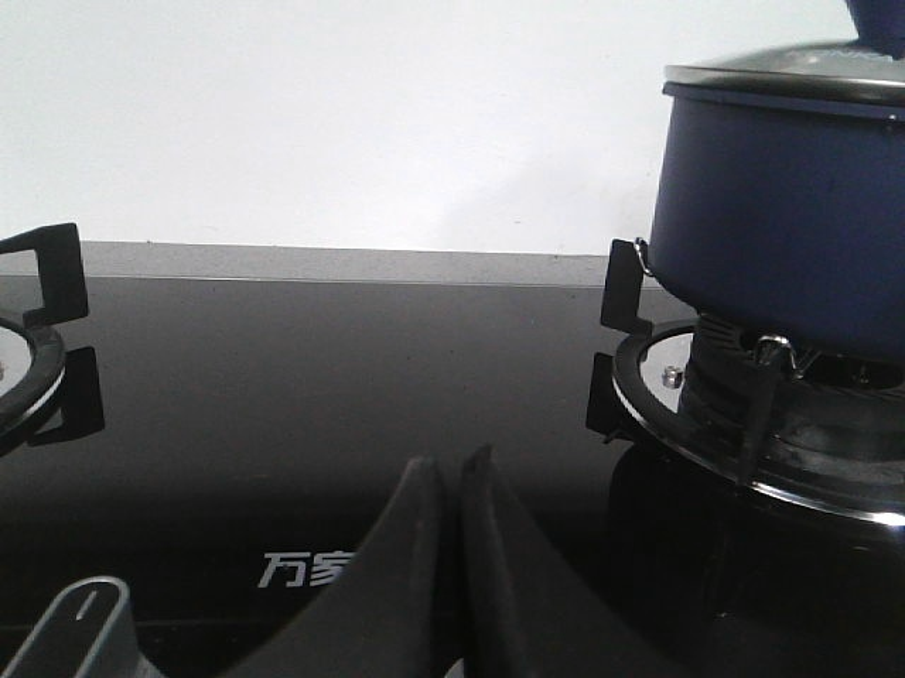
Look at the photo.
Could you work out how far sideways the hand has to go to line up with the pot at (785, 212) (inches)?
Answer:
right: 5 in
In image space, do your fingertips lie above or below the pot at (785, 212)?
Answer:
below
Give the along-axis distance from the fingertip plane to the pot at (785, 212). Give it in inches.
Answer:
5 in
